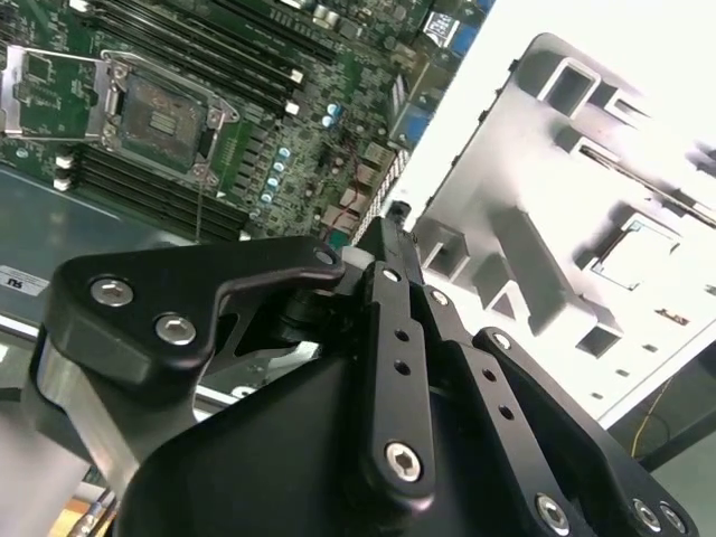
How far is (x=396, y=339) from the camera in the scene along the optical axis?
9.3cm

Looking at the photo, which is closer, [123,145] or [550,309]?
[550,309]

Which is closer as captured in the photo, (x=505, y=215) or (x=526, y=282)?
(x=526, y=282)

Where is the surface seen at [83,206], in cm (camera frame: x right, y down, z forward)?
(-22.6, -4.9, 36.3)

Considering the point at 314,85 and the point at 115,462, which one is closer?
the point at 115,462

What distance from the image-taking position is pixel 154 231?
0.38m

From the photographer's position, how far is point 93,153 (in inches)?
13.70

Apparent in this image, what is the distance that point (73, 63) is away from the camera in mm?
315

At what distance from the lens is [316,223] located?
374 mm

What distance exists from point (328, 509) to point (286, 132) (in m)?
0.31

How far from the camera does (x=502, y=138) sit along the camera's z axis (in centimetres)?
34.1

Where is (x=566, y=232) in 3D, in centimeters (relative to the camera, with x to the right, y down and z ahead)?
(18.1, -2.8, 37.9)

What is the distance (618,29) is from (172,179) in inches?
13.56

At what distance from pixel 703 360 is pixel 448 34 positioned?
1.71 metres

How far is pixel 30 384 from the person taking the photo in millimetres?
80

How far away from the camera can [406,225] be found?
204 millimetres

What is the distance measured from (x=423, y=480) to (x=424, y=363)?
3.0 cm

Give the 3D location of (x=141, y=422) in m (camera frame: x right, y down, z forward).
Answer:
(-0.033, 0.024, 0.067)

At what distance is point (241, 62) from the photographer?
309 millimetres

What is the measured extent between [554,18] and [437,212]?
0.16 meters

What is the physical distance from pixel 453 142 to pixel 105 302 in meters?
0.15

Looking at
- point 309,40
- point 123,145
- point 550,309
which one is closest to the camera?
point 550,309

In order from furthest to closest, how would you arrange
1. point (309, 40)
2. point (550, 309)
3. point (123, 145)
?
point (123, 145) > point (309, 40) > point (550, 309)
